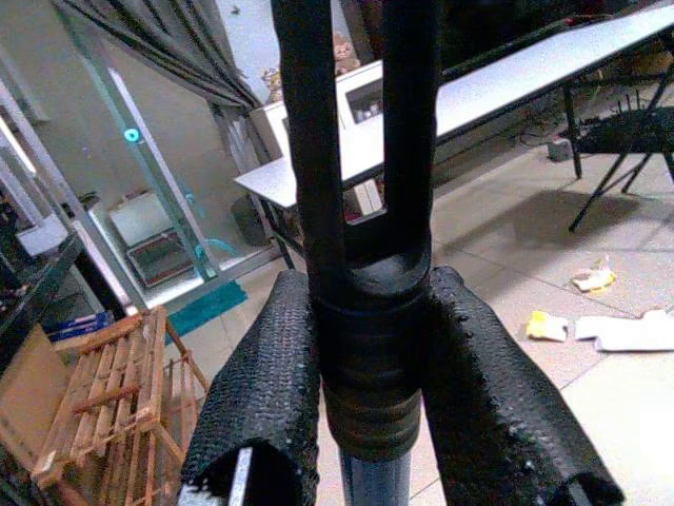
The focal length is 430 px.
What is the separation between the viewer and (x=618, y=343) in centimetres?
110.6

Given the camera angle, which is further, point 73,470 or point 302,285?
point 73,470

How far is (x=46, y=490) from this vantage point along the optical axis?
2.598 feet

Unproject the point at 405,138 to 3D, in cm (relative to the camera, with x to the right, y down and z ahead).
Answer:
(1.1, -1.8, 6.9)

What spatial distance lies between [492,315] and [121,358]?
1.201m

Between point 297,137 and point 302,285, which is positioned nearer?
point 297,137

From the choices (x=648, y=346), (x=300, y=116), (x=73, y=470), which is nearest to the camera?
(x=300, y=116)

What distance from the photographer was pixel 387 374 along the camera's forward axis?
8.3 centimetres

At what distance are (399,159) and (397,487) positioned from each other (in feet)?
0.291

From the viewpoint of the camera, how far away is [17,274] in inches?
45.52

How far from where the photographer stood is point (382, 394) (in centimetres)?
8.7

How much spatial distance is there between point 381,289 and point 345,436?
45 mm

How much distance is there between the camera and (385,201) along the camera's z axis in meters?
0.079

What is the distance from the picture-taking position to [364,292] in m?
0.073

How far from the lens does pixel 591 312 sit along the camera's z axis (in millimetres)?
1245

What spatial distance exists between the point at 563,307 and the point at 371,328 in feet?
4.664

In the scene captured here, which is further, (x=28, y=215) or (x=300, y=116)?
(x=28, y=215)

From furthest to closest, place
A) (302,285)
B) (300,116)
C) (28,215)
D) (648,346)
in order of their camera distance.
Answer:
(28,215)
(648,346)
(302,285)
(300,116)

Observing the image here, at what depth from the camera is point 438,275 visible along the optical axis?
0.089m

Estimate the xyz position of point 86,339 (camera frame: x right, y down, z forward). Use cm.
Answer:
(-75.8, 27.9, 128.0)

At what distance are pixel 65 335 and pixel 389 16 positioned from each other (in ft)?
5.079

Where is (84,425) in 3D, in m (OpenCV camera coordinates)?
(-0.523, 0.368, 0.876)

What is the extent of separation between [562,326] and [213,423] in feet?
4.438
